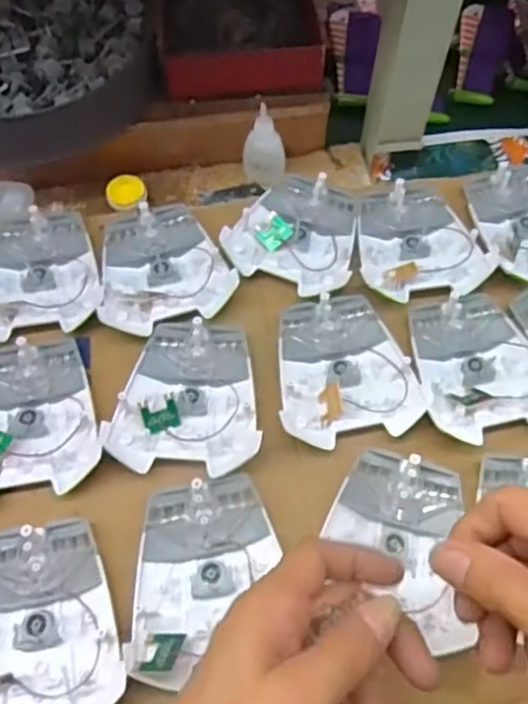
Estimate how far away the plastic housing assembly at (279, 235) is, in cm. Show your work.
Edge pixels: (218, 236), (356, 236)
True span ≈ 11.0 cm
Span in the image = 356 - 218 = 138 px
Focal length ≈ 640 px
Distance from the camera = focal length * true span / span in the image = 640 * 11.0 / 138 = 51.0 cm
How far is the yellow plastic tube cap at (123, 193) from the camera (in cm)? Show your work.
Edge pixels: (104, 193), (147, 193)
True span ≈ 3.6 cm
Span in the image = 147 - 104 = 43 px
Distance from the camera = focal length * true span / span in the image = 640 * 3.6 / 43 = 53.6 cm
